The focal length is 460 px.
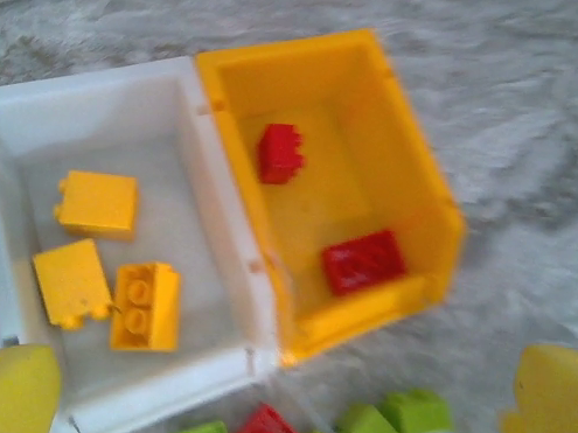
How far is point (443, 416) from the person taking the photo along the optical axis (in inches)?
11.11

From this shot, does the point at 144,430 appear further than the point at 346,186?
No

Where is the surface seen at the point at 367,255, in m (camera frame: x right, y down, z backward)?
(0.051, 0.025, -0.305)

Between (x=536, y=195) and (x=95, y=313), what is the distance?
0.350 m

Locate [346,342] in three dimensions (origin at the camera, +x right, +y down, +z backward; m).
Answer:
(0.038, 0.084, -0.311)

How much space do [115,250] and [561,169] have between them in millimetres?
371

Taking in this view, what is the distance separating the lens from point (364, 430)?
10.54 inches

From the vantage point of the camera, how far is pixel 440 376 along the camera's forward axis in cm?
32.1

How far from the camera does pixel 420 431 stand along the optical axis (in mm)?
275

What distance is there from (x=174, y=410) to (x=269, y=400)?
66 mm

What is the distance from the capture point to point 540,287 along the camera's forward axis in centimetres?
36.2

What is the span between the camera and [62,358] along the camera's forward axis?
252 millimetres

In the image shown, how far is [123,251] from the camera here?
0.945 ft

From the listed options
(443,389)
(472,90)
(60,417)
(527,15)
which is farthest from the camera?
(527,15)

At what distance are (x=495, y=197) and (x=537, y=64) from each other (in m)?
0.157

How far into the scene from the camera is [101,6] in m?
0.333

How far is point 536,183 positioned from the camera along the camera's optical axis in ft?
1.280

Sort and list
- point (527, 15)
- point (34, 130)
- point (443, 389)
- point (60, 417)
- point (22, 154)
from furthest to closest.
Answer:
point (527, 15)
point (443, 389)
point (22, 154)
point (34, 130)
point (60, 417)

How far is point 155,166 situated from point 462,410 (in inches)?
10.55

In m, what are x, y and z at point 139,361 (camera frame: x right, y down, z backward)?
(-0.089, 0.086, -0.273)

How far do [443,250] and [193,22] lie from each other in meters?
0.250

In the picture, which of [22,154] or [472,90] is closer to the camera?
[22,154]

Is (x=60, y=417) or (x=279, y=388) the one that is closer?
(x=60, y=417)
